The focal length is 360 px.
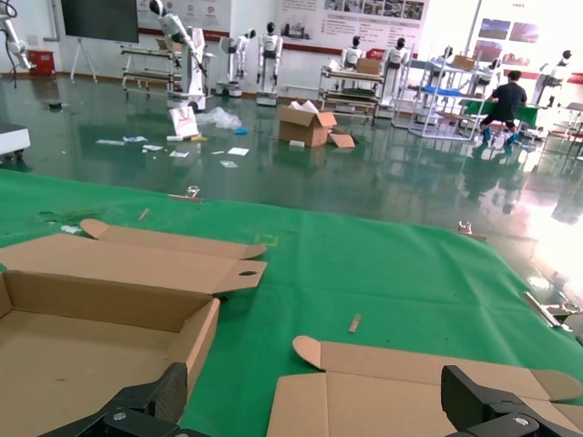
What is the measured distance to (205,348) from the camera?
0.348 meters

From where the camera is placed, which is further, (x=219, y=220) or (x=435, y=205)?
(x=435, y=205)

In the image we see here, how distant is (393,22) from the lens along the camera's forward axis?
570.8 cm

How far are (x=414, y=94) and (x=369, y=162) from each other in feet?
8.325

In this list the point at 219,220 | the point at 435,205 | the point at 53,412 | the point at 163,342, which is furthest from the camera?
the point at 435,205

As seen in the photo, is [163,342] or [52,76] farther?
[52,76]

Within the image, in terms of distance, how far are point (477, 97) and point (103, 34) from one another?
5908 millimetres

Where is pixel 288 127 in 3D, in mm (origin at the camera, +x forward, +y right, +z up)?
(4081, -59, 1073)

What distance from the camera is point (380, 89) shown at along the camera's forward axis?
230.81 inches

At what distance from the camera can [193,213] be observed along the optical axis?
0.679m

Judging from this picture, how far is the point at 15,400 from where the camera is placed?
0.304m

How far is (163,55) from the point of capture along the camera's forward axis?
5.273 m

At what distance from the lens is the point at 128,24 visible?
5.590 metres

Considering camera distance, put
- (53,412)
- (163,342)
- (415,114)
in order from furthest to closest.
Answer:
1. (415,114)
2. (163,342)
3. (53,412)

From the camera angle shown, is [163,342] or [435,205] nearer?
[163,342]

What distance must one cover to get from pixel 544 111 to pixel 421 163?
2.811m

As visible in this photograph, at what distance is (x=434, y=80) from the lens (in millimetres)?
5530

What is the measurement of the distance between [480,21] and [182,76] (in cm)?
438.6

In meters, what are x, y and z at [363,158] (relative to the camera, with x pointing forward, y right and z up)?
(4.004, 0.789, 0.695)

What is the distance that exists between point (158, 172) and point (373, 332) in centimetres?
281.0

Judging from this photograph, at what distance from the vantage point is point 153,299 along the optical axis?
0.387 m

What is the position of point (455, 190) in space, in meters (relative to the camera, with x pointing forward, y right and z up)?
(3.489, 1.594, 0.296)

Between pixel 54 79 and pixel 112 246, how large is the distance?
6766 mm
